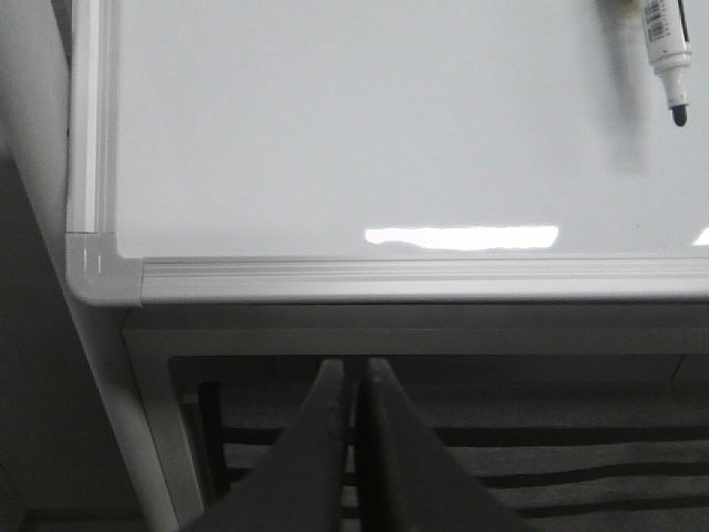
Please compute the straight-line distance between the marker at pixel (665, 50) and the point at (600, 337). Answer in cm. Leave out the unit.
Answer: 13.3
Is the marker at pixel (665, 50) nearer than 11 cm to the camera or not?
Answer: no
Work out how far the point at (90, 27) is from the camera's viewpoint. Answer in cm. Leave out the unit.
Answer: 23.3
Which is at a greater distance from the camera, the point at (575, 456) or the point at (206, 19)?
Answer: point at (575, 456)
